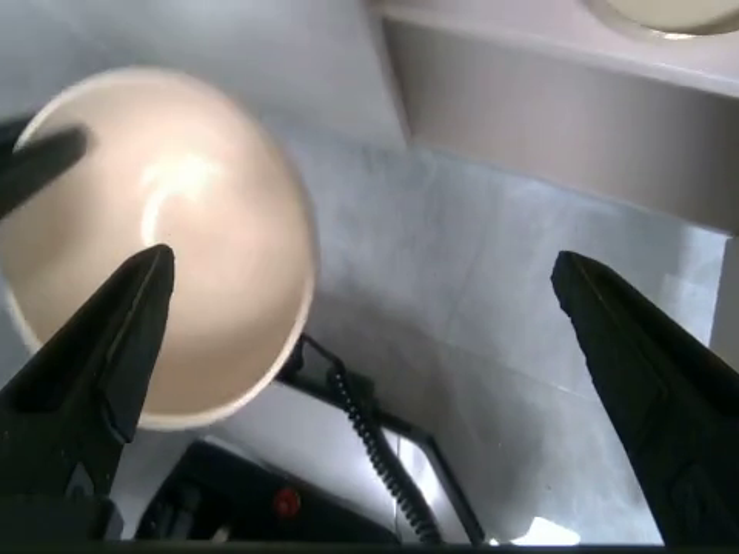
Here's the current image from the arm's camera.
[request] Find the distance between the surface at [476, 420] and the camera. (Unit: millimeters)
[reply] About 715 mm.
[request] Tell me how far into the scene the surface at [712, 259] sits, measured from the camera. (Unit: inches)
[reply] About 25.6 in.
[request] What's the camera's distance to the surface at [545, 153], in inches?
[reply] About 22.8 in.
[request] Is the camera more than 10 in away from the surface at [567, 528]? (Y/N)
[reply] Y.
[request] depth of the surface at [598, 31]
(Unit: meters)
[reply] About 0.312 m.
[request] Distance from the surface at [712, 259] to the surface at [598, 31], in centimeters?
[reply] About 45.9 cm.
